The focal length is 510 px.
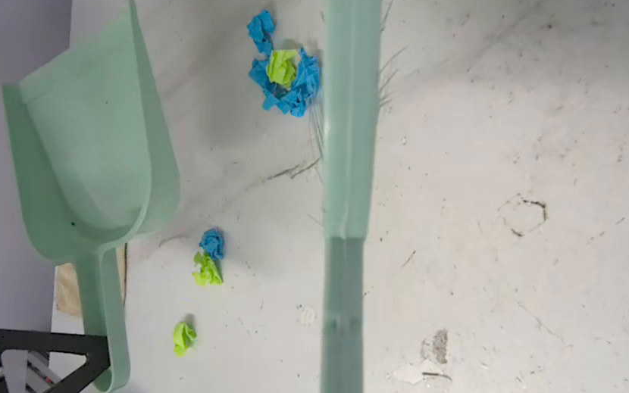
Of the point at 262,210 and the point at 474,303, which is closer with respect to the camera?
the point at 474,303

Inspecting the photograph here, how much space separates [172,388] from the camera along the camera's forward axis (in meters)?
0.462

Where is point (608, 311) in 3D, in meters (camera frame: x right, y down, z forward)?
(0.139, 0.052, 0.234)

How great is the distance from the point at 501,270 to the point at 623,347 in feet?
0.214

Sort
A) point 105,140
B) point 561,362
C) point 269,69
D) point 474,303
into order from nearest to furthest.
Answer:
point 561,362 → point 474,303 → point 105,140 → point 269,69

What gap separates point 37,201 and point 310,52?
8.41 inches

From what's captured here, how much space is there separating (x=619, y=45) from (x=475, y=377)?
0.565ft

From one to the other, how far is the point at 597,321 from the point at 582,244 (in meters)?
0.035

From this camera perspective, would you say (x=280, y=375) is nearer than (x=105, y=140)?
No

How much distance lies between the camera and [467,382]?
27.7cm

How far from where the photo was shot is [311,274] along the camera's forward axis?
1.169ft

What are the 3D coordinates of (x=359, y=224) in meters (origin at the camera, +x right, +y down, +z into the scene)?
(0.009, 0.005, 0.096)

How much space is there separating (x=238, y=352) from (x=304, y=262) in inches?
3.96

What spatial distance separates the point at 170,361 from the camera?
18.25 inches

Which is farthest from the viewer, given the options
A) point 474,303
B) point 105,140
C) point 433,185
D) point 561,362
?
point 105,140

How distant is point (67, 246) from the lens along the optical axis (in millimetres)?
365

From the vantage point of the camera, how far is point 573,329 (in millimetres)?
243

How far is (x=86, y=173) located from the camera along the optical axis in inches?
14.22

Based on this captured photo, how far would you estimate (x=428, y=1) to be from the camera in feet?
1.002

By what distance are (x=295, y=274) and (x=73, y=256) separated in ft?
0.497

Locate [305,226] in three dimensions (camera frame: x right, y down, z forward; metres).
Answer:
(-0.005, 0.021, 0.362)

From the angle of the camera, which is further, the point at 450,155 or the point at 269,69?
the point at 269,69

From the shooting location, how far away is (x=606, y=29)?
24.1 cm
